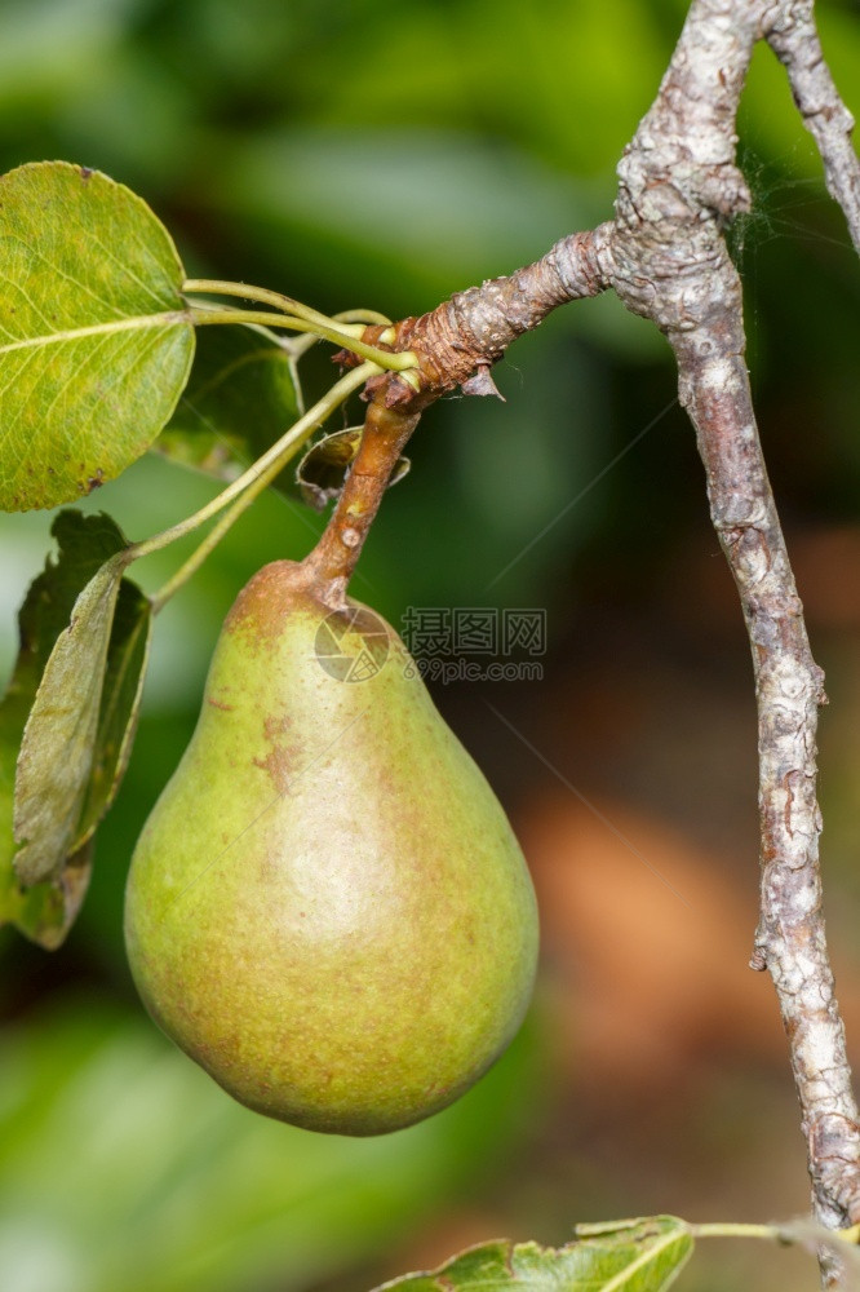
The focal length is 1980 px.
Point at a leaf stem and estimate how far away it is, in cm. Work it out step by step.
Position in the image: (252, 474)
Edges: (128, 562), (373, 363)
Size in the image = sqrt((373 - 128)^2 + (562 - 363)^2) = 316 px
Real size ≈ 4.8 cm
Depth = focal length * real size / size in the image = 1980 * 4.8 / 316 = 30.1 cm
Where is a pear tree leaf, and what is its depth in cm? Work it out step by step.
Position in the image: (76, 695)
Edges: (51, 879), (102, 517)
Size in the image = sqrt((102 - 51)^2 + (879 - 517)^2) = 366 px
Real size ≈ 5.8 cm
Depth = focal length * real size / size in the image = 1980 * 5.8 / 366 = 31.4 cm
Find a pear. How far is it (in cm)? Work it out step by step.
Position in the image: (331, 879)
Edges: (280, 561), (366, 1135)
Size in the image = sqrt((366 - 280)^2 + (1135 - 561)^2) = 580 px
Real size ≈ 8.9 cm
Depth = focal length * real size / size in the image = 1980 * 8.9 / 580 = 30.4 cm
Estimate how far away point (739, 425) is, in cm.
28.1
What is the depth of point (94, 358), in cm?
28.9
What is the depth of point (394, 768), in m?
0.31
